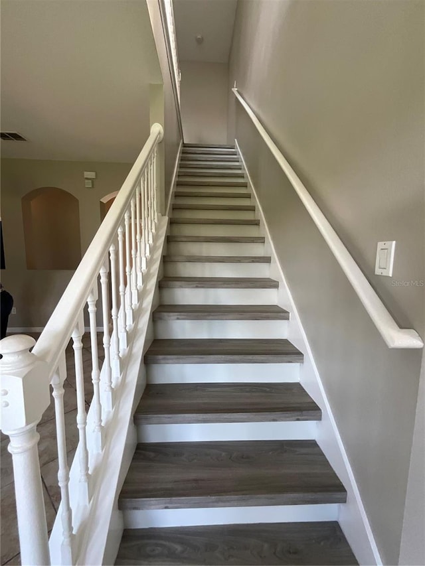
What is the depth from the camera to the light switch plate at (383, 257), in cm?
86.9
